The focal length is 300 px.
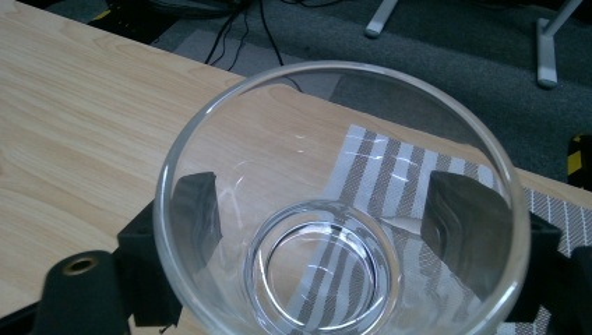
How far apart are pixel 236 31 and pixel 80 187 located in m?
1.399

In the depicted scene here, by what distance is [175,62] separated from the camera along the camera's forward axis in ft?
1.053

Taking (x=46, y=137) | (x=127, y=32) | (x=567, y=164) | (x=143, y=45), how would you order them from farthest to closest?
1. (x=127, y=32)
2. (x=567, y=164)
3. (x=143, y=45)
4. (x=46, y=137)

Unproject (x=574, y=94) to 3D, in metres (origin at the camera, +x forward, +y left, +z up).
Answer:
(1.325, -1.226, 0.321)

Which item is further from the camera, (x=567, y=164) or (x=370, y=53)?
(x=370, y=53)

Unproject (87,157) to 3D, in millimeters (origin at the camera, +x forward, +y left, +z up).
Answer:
(254, 176, 9)

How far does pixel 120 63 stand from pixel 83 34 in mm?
73

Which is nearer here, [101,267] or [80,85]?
[101,267]

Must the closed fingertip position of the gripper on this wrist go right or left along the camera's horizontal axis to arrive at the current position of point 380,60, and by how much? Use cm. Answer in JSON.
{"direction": "right", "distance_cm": 37.9}

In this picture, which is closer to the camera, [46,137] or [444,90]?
[46,137]

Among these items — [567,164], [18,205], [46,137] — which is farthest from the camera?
[567,164]

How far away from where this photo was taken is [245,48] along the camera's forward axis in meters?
1.398

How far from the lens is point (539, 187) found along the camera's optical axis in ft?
0.844

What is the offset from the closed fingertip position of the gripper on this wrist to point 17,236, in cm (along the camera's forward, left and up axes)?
(10.4, 20.8, -4.3)

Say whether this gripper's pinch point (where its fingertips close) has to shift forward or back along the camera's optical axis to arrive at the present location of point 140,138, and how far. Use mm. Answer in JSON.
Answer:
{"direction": "forward", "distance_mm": 154}

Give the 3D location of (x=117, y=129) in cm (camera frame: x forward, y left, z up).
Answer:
(27.2, 16.0, 3.4)

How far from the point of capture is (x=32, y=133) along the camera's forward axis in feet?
0.868

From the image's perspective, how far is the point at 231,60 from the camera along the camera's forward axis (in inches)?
53.16

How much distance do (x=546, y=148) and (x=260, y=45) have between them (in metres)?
1.260

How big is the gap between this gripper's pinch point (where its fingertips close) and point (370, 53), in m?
1.443

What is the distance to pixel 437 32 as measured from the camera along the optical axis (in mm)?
1521

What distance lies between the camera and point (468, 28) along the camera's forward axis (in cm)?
155.4

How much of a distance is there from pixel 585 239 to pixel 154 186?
340mm

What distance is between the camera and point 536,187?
257mm

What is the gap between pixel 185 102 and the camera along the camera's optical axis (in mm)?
292

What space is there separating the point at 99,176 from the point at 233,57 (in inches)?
48.36

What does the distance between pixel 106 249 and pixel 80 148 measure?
10.0 centimetres
